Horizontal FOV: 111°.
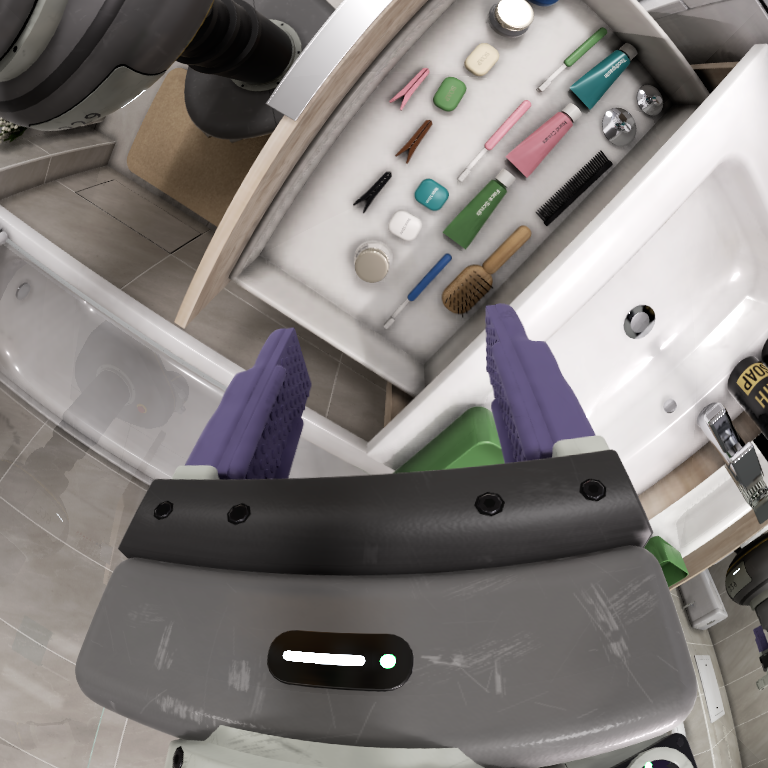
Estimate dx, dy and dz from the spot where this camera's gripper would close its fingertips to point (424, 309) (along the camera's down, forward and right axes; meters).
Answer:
(-0.121, 0.557, 0.070)

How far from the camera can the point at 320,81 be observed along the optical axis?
1.010ft

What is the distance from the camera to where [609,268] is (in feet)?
1.24

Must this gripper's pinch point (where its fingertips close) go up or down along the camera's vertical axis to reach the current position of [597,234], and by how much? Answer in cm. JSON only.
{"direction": "up", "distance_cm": 14.4}

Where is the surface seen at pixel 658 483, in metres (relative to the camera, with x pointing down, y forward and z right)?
(0.178, 0.577, 0.491)

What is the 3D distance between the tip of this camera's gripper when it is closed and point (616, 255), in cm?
35.6

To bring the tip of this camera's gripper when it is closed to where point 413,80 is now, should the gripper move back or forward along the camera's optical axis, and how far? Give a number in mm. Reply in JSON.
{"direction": "forward", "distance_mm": 314}

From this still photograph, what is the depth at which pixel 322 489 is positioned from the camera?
68 millimetres

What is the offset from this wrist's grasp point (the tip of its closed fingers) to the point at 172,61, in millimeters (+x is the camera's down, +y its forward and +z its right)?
(-317, 118, -221)

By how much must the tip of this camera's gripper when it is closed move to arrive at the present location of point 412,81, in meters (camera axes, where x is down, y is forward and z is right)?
(-0.433, 0.315, 0.039)

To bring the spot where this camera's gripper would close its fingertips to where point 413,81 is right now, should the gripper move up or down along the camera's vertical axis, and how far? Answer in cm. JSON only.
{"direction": "up", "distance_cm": 43.3}

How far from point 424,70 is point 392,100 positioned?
2.72 inches

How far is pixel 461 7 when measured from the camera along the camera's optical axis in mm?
398

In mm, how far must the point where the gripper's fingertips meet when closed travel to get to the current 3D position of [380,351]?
550

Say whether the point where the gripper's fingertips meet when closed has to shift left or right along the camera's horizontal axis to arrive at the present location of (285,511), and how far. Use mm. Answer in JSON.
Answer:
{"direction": "left", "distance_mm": 20}

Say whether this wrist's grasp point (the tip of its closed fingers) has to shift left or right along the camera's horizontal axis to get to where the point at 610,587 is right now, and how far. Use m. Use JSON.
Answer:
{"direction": "right", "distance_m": 0.027}

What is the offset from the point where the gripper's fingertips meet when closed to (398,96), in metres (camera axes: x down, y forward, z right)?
(-0.413, 0.330, 0.018)

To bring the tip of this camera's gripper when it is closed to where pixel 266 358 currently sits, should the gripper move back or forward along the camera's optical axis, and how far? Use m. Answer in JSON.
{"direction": "back", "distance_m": 0.022}
